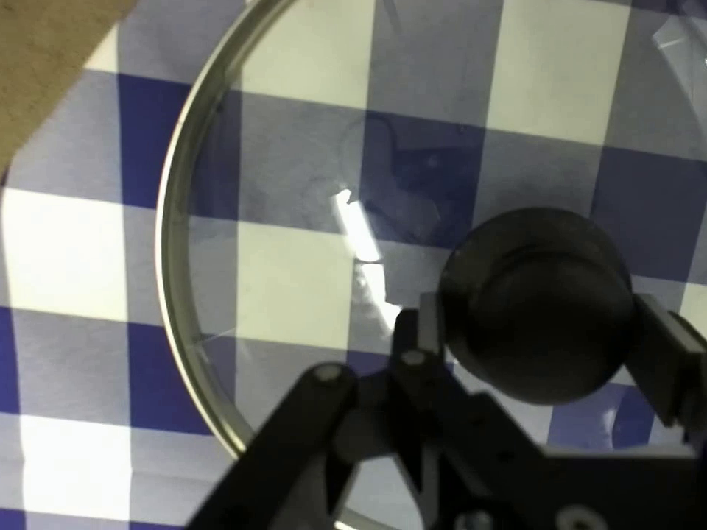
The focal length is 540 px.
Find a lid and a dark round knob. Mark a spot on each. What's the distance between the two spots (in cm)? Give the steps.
Lid: at (410, 116), depth ~ 18.4 cm
Dark round knob: at (537, 302), depth ~ 15.2 cm
Offset across the image ~ 7.2 cm
Depth offset = 18.4 - 15.2 = 3.2 cm
Distance = sqrt(offset across the image**2 + depth offset**2) = sqrt(7.2**2 + 3.2**2) = 7.9 cm
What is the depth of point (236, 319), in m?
0.203
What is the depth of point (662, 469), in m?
0.094
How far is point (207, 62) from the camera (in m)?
0.175
